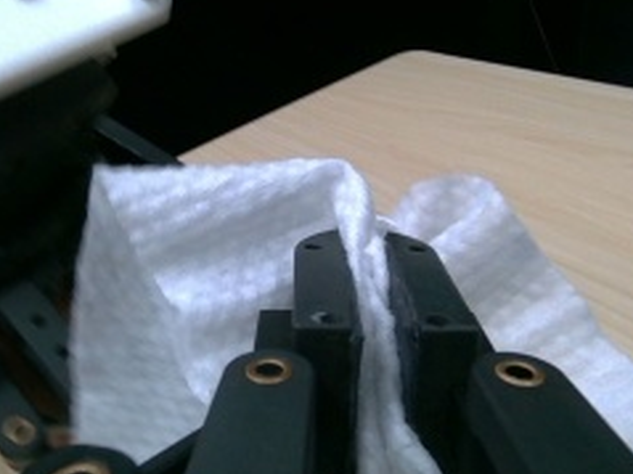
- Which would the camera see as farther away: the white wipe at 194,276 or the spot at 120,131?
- The spot at 120,131
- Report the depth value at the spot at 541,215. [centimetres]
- Roughly 36.0 cm
